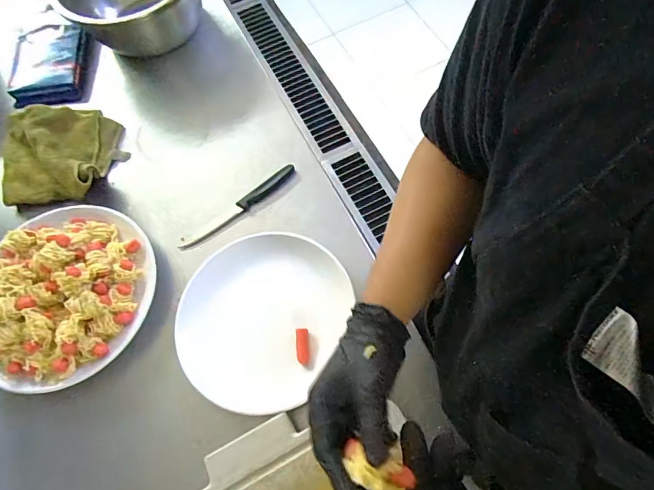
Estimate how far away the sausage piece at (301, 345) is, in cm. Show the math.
Edge pixels: (301, 328), (304, 367)
Physical size ≈ 5.1 cm
Apparent size = √((304 − 301)² + (367 − 328)²) = 39 px
Focal length ≈ 420 px
Distance = focal length × physical size / apparent size = 420 × 5.1 / 39 = 54.9 cm
